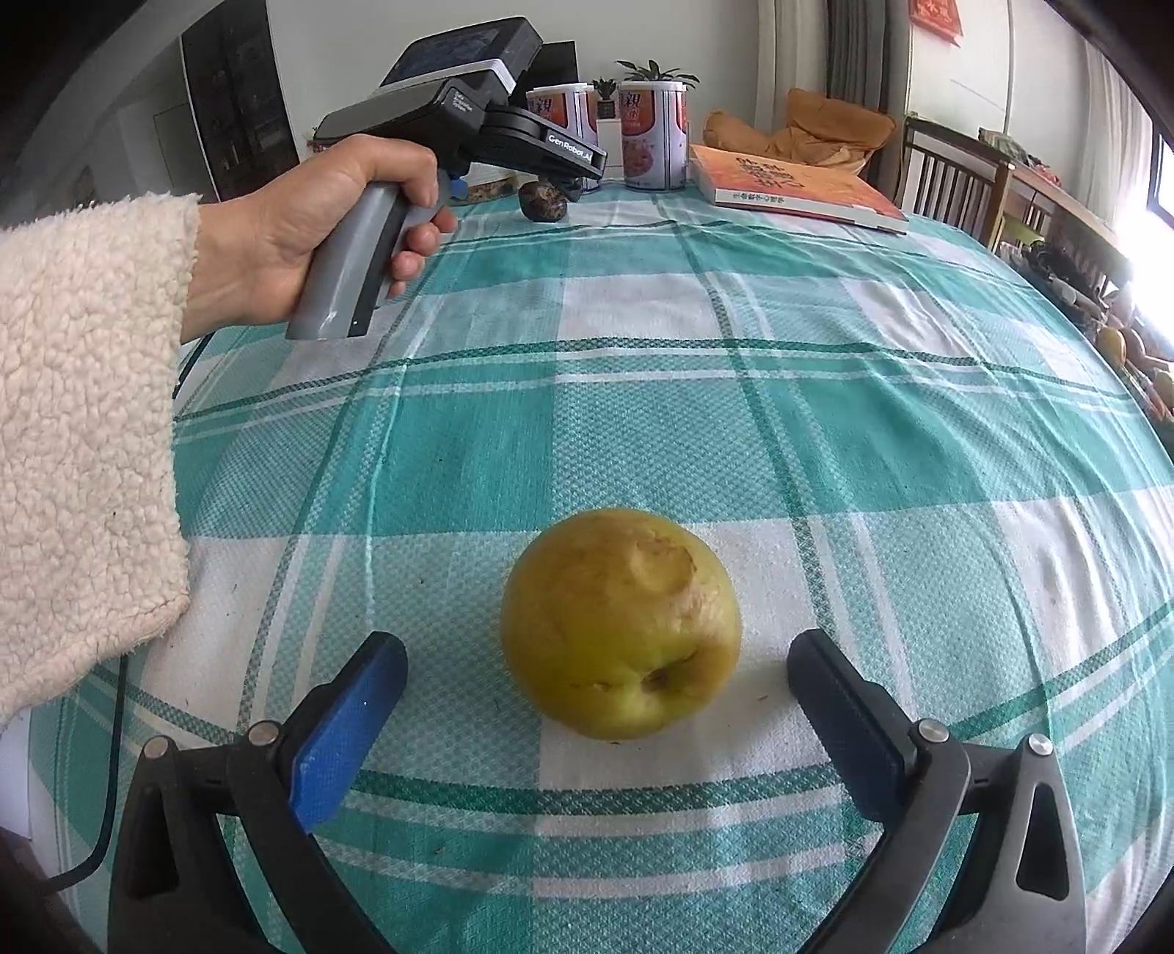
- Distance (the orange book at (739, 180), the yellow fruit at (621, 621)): 41 cm
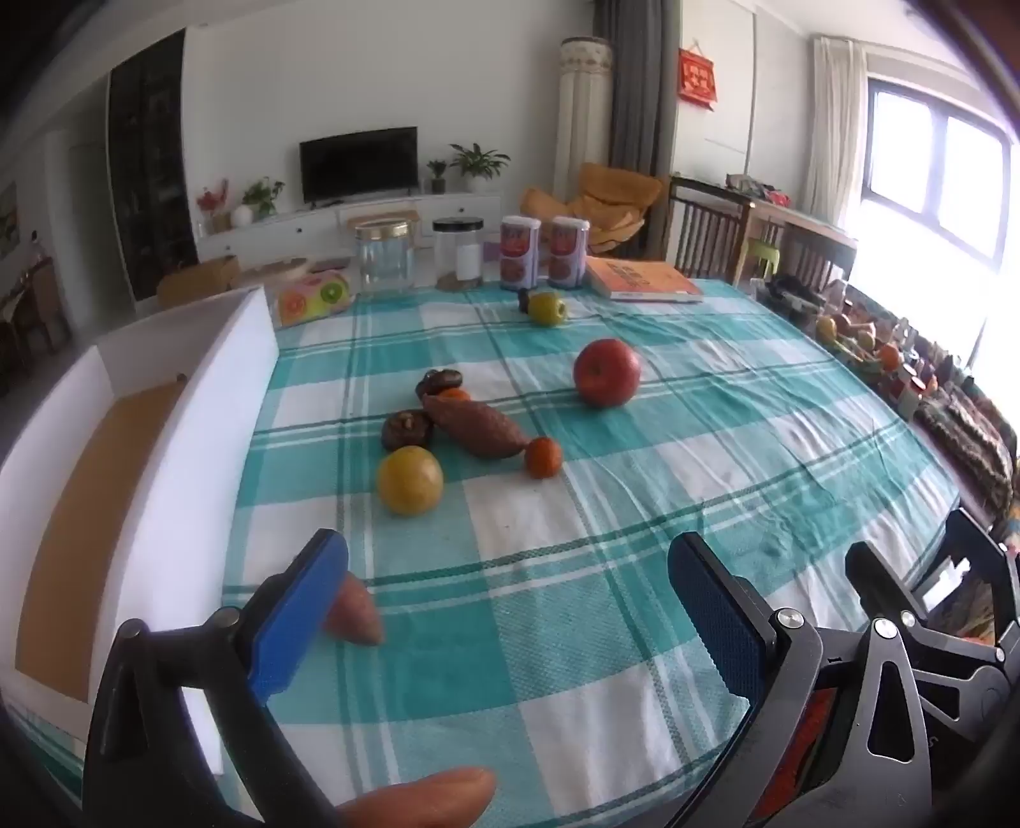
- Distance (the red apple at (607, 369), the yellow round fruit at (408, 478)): 20 cm
